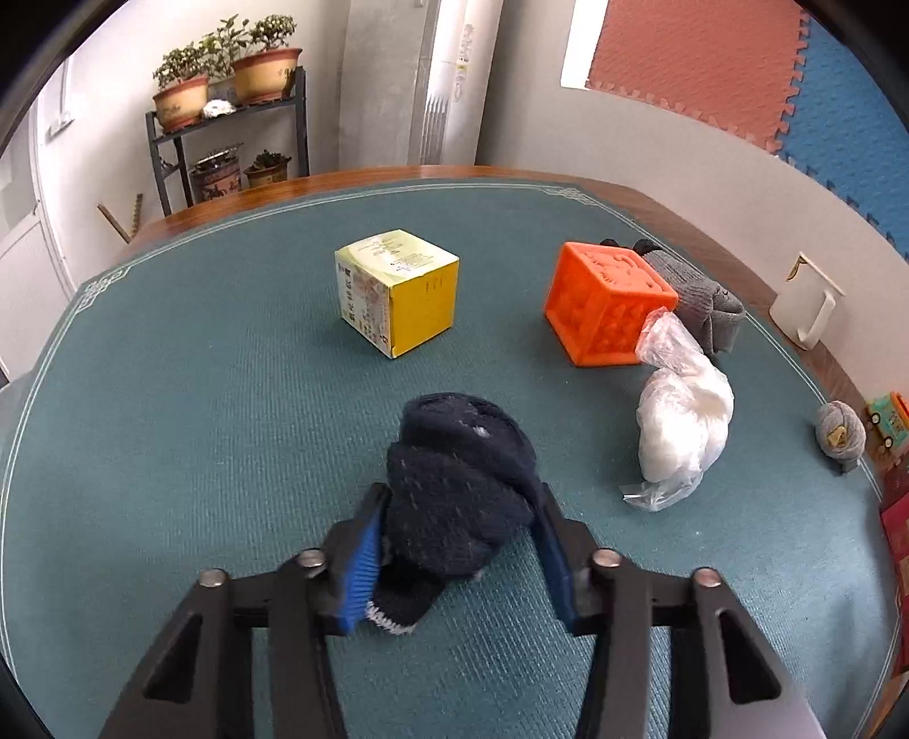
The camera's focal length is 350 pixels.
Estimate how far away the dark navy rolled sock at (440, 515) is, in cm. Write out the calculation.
True size ≈ 4.2 cm
Edge pixels: (385, 508), (528, 526)
Size in pixels = √((528 − 385)² + (526 − 508)²) = 144 px
Distance = focal length × true size ÷ size in pixels = 350 × 4.2 ÷ 144 = 10.2 cm
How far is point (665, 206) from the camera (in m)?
0.562
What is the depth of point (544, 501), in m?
0.102
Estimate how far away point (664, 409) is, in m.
0.127
